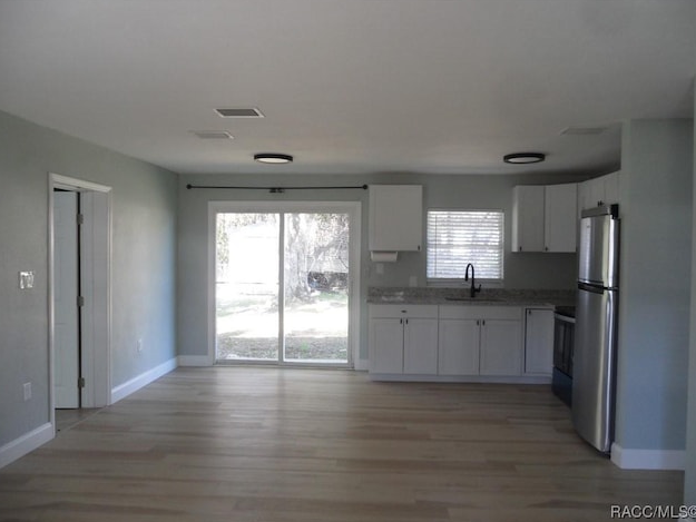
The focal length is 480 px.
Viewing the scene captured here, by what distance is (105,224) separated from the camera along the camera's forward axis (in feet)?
14.5

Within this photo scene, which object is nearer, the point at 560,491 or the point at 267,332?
the point at 560,491

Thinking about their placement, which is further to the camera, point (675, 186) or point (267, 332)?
point (267, 332)

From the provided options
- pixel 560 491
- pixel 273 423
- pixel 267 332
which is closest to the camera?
pixel 560 491

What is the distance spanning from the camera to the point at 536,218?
18.1 feet

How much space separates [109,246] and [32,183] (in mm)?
1060

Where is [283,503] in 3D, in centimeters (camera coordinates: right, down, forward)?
(-38, 142, 281)

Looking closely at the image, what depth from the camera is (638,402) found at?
10.8ft

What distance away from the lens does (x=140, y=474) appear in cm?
314

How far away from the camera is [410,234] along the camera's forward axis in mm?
5623

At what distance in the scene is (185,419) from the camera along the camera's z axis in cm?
416

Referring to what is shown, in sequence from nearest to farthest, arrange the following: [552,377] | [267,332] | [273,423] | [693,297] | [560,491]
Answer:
1. [693,297]
2. [560,491]
3. [273,423]
4. [552,377]
5. [267,332]

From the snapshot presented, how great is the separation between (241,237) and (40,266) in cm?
273

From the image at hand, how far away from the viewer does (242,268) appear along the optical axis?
6062 mm

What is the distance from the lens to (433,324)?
5.38 metres

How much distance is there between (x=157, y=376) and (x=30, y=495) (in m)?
2.60

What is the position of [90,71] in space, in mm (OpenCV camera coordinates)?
(-1326, -976, 2471)

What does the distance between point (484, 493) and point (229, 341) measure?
3.98 metres

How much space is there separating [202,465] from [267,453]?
0.46 m

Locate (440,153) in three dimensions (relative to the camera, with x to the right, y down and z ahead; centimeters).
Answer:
(86, -101, 450)

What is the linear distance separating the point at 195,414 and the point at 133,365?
44.0 inches

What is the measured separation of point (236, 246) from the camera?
608cm

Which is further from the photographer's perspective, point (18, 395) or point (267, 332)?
point (267, 332)
